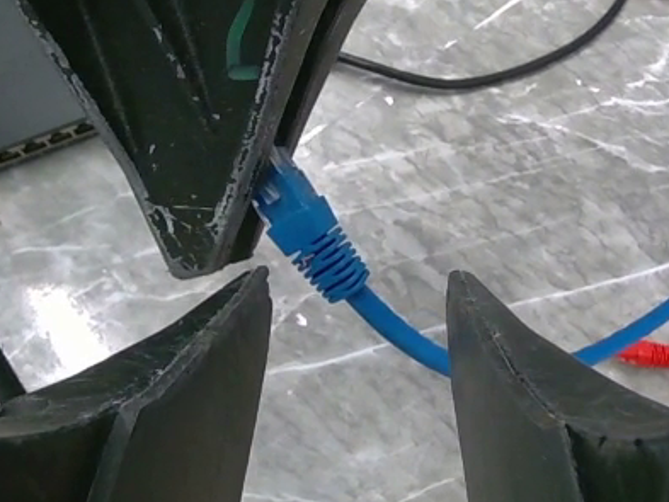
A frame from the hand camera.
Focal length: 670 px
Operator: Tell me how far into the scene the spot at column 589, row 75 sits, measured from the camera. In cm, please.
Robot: The camera is 40.8 cm from the spot at column 589, row 75.
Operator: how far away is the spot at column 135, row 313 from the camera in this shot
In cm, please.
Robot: About 37.0 cm.
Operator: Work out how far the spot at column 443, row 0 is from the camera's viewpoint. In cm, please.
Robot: Maybe 42.1 cm.
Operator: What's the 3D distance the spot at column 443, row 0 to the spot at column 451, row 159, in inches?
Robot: Close to 4.4 in.
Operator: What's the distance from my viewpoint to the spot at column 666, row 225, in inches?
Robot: Depth: 15.1 in.
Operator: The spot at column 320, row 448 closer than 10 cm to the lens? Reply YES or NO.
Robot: NO
